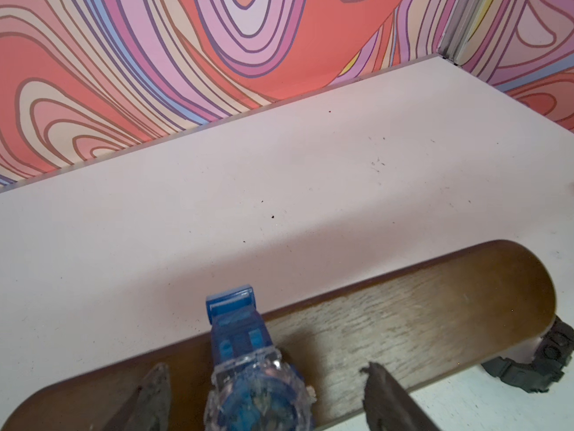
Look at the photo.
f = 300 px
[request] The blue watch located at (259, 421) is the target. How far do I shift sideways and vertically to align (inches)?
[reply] 0.1 inches to the left and 0.6 inches down
